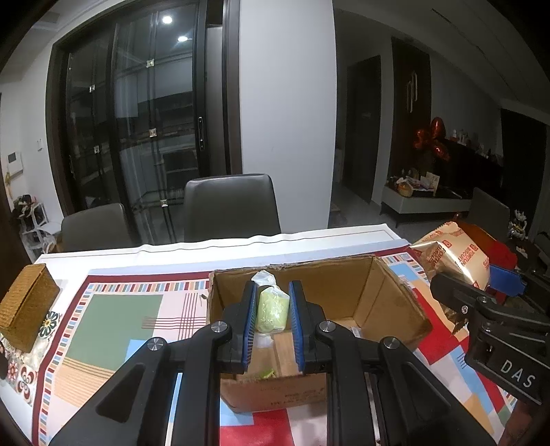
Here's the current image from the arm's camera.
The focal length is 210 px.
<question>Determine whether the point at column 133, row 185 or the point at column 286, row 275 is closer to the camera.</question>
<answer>point at column 286, row 275</answer>
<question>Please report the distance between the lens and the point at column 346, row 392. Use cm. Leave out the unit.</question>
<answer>4.5</answer>
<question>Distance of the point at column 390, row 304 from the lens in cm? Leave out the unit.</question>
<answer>24.4</answer>
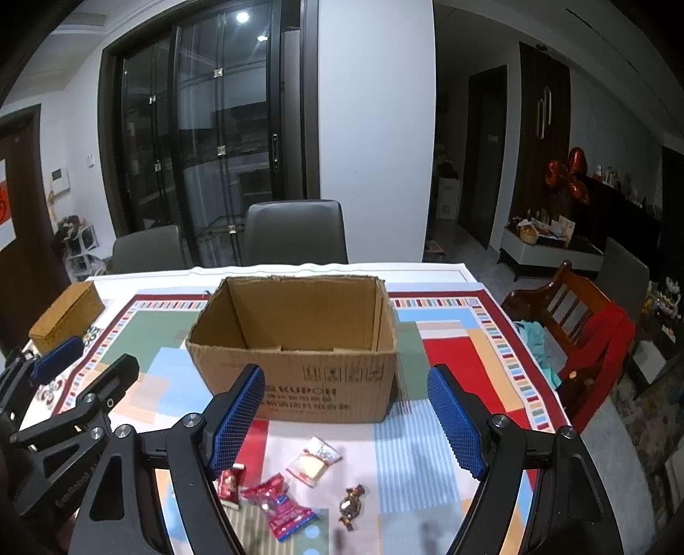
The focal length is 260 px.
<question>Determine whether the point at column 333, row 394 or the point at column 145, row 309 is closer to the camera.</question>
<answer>point at column 333, row 394</answer>
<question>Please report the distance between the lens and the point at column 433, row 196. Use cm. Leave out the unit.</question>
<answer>319.9</answer>
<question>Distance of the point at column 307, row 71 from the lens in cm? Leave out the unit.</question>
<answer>94.3</answer>
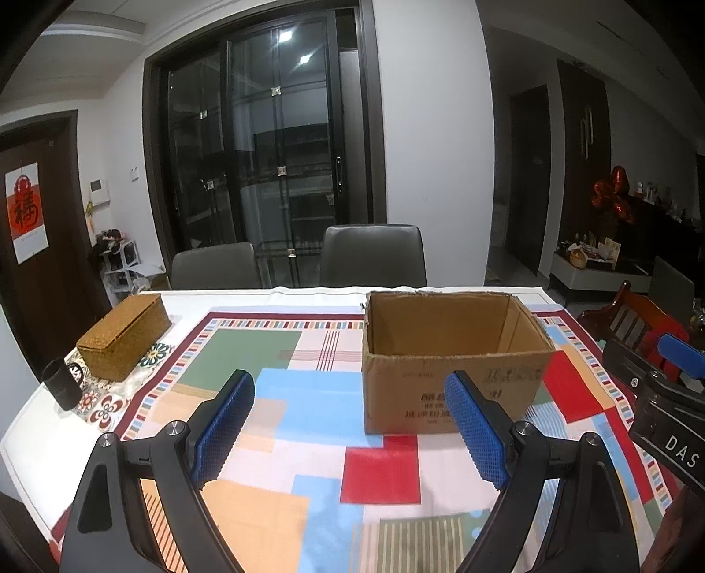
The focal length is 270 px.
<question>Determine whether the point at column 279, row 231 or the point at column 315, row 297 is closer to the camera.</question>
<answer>point at column 315, row 297</answer>
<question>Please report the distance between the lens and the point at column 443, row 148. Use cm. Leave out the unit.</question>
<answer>115.1</answer>
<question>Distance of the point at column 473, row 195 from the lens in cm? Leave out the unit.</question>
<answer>124.8</answer>
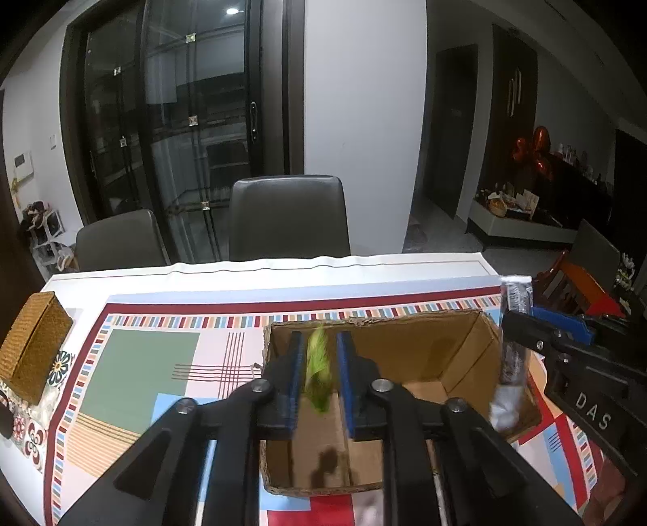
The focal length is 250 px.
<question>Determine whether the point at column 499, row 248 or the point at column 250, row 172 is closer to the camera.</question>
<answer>point at column 250, row 172</answer>
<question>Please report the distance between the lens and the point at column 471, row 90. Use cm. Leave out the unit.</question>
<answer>165.7</answer>
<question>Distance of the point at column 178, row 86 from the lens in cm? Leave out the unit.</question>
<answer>85.3</answer>
